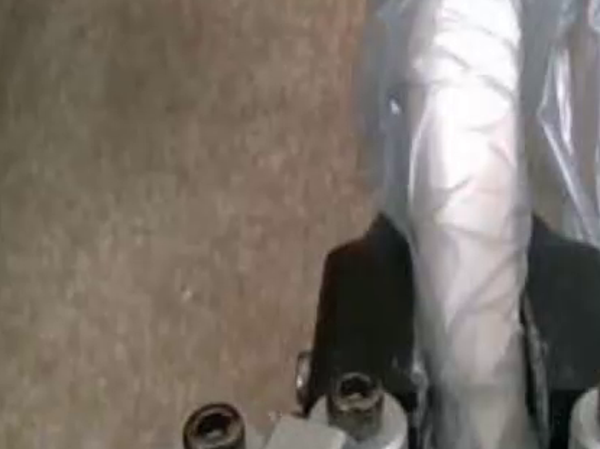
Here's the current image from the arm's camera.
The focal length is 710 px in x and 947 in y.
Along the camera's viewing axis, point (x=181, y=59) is 15.6 inches out.
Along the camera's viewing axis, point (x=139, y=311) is 13.9 inches out.
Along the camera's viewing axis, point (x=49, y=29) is 16.0 inches out.
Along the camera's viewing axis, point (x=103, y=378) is 13.5 inches out.
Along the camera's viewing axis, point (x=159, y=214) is 14.6 inches out.
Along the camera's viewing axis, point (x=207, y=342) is 13.6 inches out.
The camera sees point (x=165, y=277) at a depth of 14.1 inches.
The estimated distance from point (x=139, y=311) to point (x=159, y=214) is 1.6 inches.
